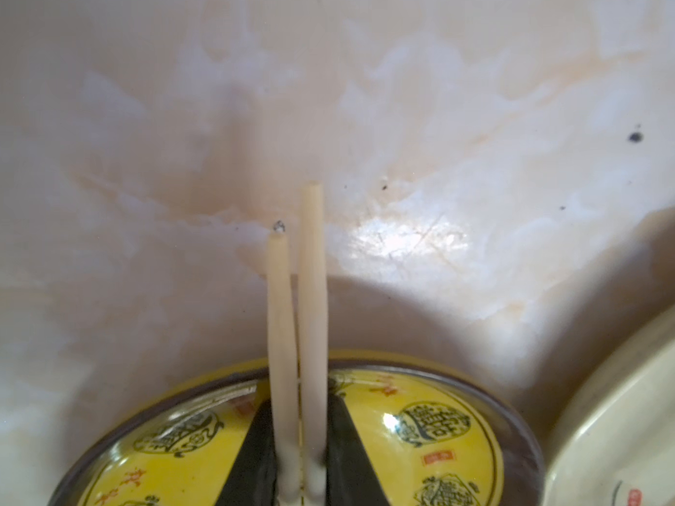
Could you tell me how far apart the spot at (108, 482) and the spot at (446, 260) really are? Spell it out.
One hundred nine millimetres.
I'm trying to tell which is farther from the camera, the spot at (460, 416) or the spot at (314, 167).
The spot at (460, 416).
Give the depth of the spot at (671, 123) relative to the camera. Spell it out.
Eighty-five millimetres.
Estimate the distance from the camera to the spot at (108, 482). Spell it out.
Eighty-seven millimetres.
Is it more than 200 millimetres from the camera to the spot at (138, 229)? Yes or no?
No.
